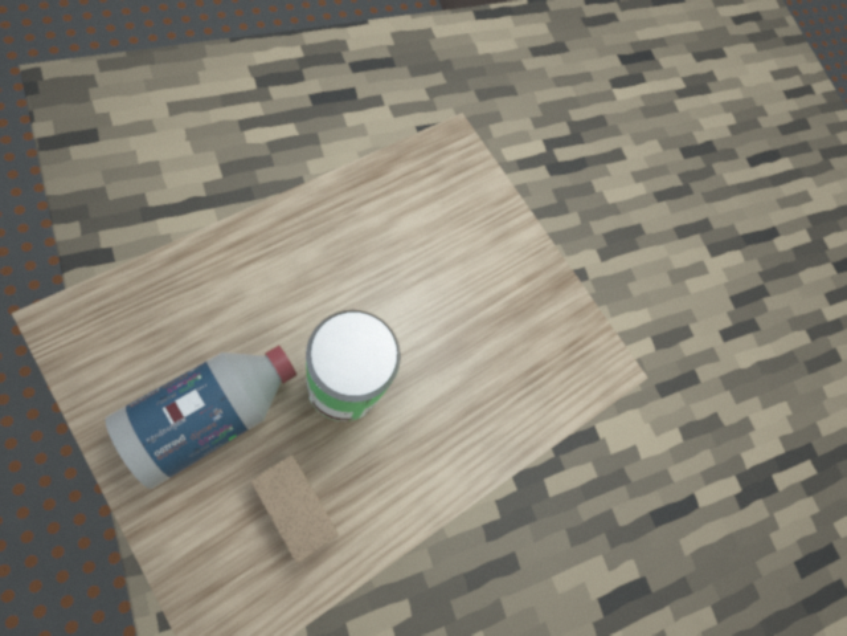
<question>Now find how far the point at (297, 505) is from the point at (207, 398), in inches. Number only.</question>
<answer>4</answer>
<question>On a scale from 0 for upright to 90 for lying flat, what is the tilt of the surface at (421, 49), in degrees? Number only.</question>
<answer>90</answer>
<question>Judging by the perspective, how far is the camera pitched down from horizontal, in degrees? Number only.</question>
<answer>70</answer>
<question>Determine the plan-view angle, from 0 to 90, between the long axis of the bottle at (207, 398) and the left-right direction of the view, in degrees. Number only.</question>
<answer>34</answer>
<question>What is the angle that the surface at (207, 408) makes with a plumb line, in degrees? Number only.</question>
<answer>77</answer>
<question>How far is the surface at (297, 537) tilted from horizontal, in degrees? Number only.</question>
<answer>0</answer>
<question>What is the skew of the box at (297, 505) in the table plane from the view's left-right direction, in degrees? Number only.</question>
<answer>57</answer>
